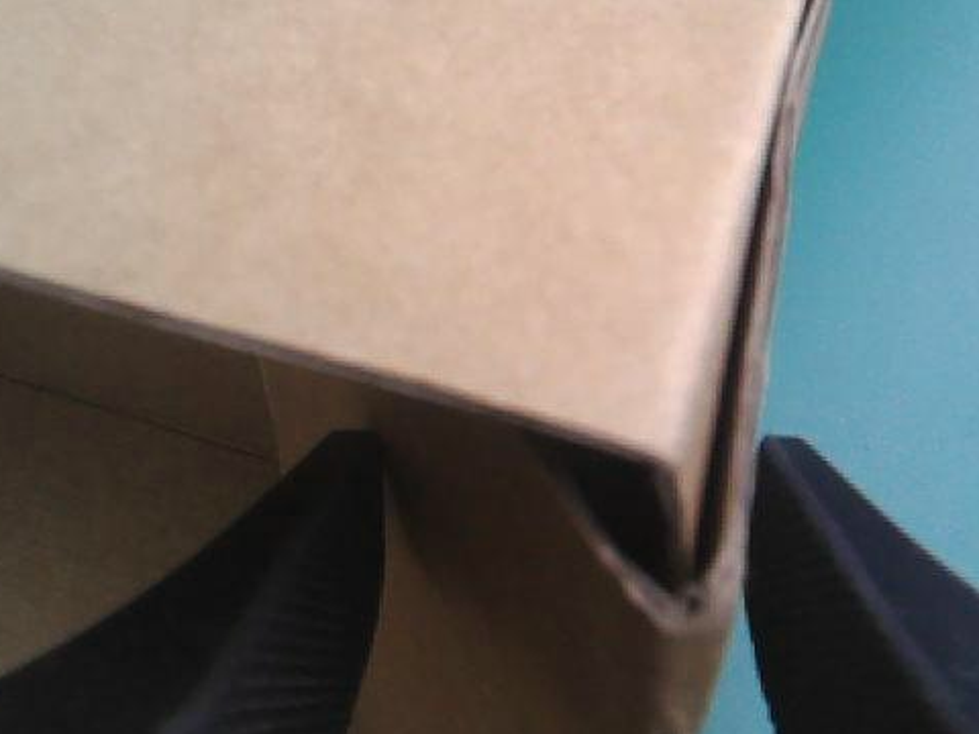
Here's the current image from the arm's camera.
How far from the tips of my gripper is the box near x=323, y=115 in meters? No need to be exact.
roughly 0.06 m
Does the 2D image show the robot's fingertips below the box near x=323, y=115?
yes
